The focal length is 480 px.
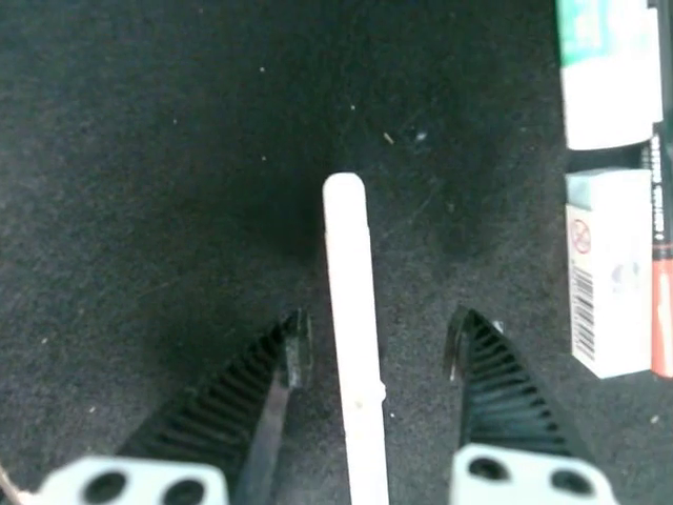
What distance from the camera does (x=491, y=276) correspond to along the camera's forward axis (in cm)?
15.8

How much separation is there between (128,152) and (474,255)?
0.364ft

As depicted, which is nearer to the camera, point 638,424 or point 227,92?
point 227,92

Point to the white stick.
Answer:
[349, 254]

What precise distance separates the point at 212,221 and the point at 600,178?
11.8 cm

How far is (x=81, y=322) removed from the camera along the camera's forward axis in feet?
0.489

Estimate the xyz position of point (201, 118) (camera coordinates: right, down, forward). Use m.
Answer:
(-0.039, -0.037, 0.139)

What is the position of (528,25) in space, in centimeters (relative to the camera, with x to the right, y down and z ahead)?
(5.8, -6.6, 14.3)

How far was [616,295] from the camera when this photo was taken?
151mm

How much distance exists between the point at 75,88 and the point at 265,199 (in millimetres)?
61

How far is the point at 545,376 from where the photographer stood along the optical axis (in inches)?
6.67

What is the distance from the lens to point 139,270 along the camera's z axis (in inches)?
5.79

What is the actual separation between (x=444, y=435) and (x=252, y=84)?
0.134 metres

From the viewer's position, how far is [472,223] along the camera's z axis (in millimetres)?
153

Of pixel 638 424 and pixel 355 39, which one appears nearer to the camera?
pixel 355 39

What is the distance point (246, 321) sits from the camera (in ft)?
0.505

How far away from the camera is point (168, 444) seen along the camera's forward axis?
0.085m
